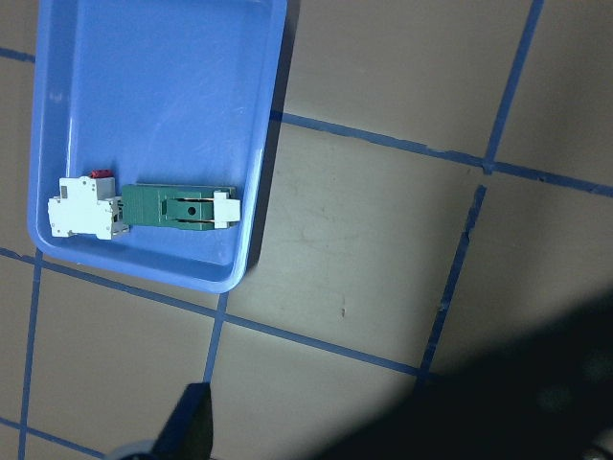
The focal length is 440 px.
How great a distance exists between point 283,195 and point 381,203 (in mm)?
107

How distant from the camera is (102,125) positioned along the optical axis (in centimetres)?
50.2

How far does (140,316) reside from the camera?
1.775 ft

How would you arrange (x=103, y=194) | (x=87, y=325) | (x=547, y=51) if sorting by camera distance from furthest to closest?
(x=87, y=325) > (x=103, y=194) > (x=547, y=51)

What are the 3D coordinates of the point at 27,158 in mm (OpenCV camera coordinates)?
(-338, -84, 527)

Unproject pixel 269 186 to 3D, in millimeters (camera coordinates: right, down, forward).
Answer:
(-45, -47, 485)

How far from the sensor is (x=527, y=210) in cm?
44.3

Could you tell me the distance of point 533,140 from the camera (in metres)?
0.430

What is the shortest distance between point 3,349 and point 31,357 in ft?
0.137

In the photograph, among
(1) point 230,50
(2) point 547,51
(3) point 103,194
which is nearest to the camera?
(2) point 547,51

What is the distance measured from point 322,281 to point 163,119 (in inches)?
9.90

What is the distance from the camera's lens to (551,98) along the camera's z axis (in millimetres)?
421

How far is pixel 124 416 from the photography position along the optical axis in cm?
57.1

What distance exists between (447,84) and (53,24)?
0.416 metres

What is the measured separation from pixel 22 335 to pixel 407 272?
49.9 cm

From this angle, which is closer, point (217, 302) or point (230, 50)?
point (230, 50)

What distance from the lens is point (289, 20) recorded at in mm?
450

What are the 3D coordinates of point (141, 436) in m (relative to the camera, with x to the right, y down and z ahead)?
(-0.219, 0.268, 0.572)

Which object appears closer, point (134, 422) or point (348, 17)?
point (348, 17)

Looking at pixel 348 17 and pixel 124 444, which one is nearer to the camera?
pixel 348 17

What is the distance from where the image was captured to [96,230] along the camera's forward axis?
0.494 meters

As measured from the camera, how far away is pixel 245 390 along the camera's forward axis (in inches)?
21.02

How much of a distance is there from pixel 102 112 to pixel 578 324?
1.840ft
